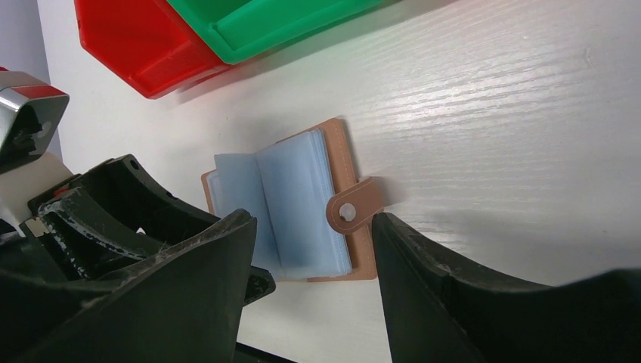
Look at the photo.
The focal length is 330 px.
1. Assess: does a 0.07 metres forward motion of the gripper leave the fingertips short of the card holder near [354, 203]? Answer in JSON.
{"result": false}
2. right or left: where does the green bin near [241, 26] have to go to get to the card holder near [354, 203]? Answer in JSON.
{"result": "right"}
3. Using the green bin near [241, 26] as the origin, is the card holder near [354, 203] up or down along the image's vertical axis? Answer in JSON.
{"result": "down"}
